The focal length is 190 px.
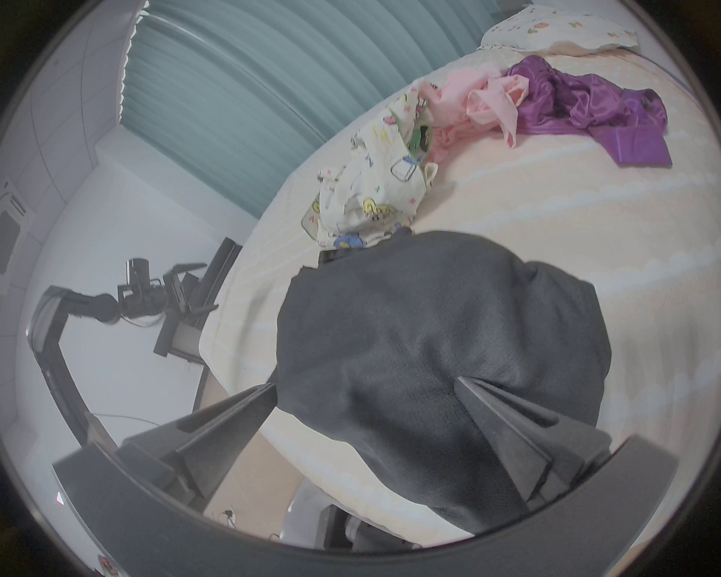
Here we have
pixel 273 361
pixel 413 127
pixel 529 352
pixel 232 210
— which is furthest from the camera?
pixel 232 210

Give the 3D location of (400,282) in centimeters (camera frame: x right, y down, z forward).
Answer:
(2.9, -0.5, 13.7)

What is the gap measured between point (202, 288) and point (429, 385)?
265.7cm

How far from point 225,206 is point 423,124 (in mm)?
2831

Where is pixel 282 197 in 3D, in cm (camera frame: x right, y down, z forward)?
(-42.6, -51.0, 97.7)

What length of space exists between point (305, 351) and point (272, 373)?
11.4 cm

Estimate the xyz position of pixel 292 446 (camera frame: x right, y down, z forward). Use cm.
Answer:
(-7.6, 17.8, 17.6)

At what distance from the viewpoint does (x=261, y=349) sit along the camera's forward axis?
31.8 cm

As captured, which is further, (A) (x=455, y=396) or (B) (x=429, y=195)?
(B) (x=429, y=195)

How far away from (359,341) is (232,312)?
617 mm

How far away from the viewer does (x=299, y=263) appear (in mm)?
371

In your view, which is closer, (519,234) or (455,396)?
(455,396)

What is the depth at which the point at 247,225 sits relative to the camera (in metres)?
2.378

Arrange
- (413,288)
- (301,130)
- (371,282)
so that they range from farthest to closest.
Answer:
1. (301,130)
2. (371,282)
3. (413,288)

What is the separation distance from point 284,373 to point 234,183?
2.597 meters

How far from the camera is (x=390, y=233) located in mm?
232

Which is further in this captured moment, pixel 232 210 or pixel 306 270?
pixel 232 210

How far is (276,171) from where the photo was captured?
5.700 feet

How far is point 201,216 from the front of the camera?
1926 mm

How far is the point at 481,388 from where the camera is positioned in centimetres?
7.3

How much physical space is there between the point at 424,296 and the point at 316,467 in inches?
7.54

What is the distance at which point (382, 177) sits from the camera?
178 mm

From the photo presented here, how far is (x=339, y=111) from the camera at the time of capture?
1.143 m
